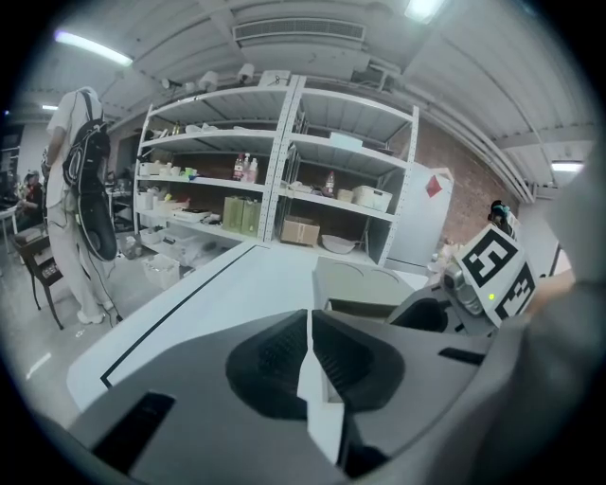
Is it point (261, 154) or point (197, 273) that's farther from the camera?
Of point (261, 154) and point (197, 273), the more distant from the viewpoint is point (261, 154).
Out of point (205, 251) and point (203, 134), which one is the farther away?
Of point (205, 251) and point (203, 134), the camera is farther from point (205, 251).
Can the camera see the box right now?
yes
